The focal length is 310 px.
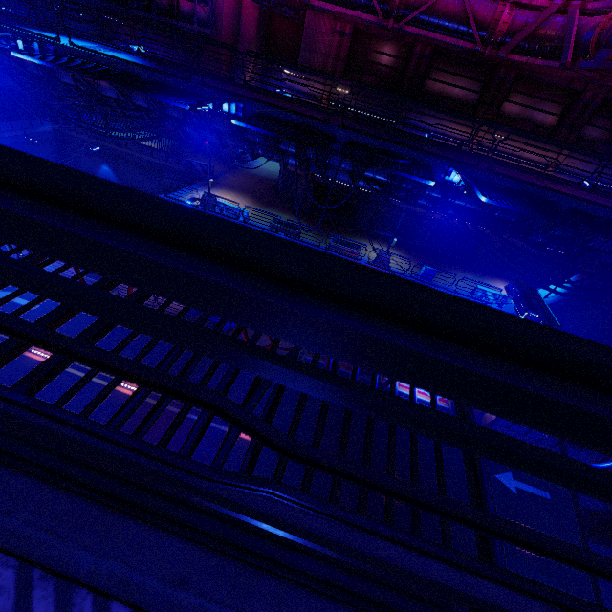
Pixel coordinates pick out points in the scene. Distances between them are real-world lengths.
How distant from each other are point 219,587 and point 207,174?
101ft

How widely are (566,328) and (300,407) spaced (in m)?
22.0

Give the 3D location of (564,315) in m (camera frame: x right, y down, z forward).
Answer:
(14.75, 0.52, 17.45)

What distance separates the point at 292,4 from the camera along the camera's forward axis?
17766 mm

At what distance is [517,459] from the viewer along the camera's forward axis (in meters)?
0.48

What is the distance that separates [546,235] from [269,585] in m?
15.9

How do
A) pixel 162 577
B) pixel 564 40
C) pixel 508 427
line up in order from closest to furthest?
1. pixel 162 577
2. pixel 564 40
3. pixel 508 427

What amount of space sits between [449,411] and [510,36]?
20.0 m

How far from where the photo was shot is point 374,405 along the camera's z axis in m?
0.49

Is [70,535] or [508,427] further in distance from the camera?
[508,427]

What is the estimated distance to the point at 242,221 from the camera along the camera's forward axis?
2139 centimetres

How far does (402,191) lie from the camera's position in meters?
13.2

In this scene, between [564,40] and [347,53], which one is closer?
[564,40]

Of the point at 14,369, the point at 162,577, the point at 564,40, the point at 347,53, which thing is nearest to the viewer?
the point at 162,577

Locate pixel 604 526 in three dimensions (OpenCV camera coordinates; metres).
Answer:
(1.87, 1.38, 1.92)

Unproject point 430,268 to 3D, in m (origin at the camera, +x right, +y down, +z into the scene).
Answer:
(8.37, -2.53, 20.53)

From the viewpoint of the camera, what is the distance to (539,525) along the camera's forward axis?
14.7 m

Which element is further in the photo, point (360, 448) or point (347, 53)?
point (347, 53)

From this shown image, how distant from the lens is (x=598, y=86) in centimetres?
1725

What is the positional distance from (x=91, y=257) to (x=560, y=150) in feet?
85.1

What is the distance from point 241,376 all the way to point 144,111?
13692mm

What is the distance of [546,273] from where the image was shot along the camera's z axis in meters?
23.8

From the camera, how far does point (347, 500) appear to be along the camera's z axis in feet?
44.9
